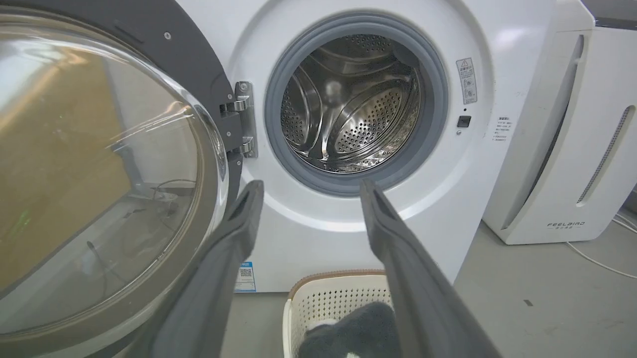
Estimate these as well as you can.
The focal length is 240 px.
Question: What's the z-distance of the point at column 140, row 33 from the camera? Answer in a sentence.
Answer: The depth of the point at column 140, row 33 is 9.6 in.

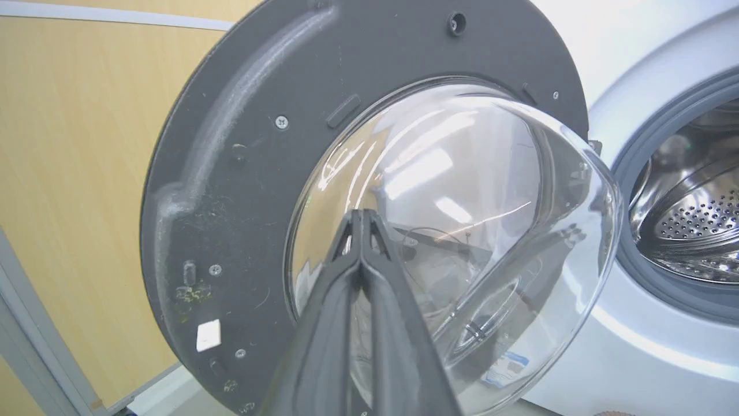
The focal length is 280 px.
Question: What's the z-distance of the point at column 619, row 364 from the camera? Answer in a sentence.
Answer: The depth of the point at column 619, row 364 is 16.8 in.

